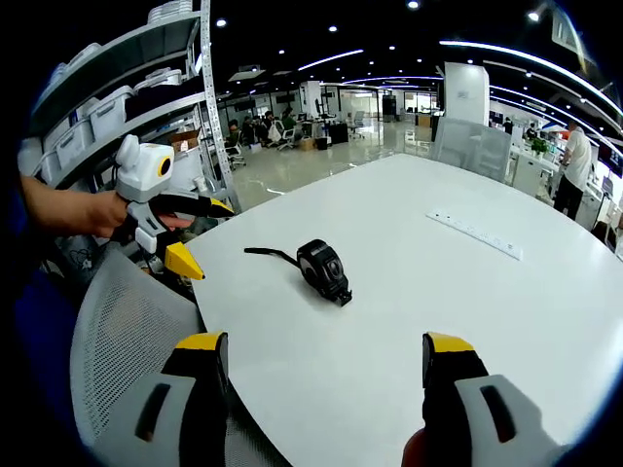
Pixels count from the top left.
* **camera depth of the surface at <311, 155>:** 418.2 centimeters
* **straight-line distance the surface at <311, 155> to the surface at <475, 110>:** 415.2 centimeters
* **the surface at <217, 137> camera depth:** 86.0 centimeters
